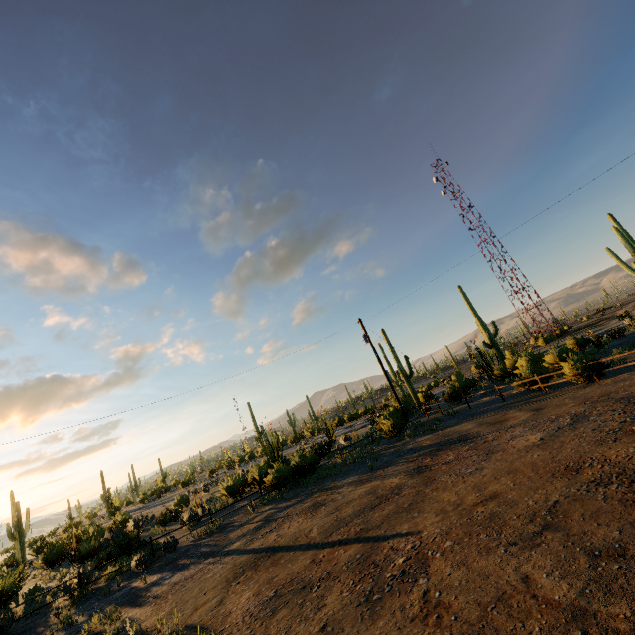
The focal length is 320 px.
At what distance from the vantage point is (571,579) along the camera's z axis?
12.7 ft

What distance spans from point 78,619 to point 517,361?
2992cm

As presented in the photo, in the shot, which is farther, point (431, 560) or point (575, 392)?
point (575, 392)

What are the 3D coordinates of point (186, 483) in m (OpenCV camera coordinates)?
(-25.17, 31.82, 60.78)

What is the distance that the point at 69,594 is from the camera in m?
13.4

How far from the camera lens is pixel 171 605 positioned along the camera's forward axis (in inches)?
337

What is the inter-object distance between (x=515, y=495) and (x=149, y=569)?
14824mm

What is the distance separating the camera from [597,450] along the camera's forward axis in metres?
6.93

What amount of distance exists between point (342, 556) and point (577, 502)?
15.9ft

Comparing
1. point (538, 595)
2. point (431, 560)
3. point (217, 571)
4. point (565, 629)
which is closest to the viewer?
point (565, 629)

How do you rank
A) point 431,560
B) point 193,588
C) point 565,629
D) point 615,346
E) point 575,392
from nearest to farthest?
point 565,629 < point 431,560 < point 193,588 < point 575,392 < point 615,346

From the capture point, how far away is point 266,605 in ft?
21.1

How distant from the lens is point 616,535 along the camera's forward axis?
429 cm

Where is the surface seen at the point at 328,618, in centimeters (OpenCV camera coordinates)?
(19, 492, 519)

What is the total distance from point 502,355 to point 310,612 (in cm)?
2844

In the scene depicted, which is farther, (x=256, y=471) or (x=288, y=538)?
(x=256, y=471)

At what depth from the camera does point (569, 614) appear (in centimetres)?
348

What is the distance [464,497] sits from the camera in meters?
7.55

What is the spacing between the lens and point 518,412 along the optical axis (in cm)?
1452

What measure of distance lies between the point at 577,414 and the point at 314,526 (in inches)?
363

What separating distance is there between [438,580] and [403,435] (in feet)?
54.8

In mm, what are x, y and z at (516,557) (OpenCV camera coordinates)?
(2949, 3552, 4707)
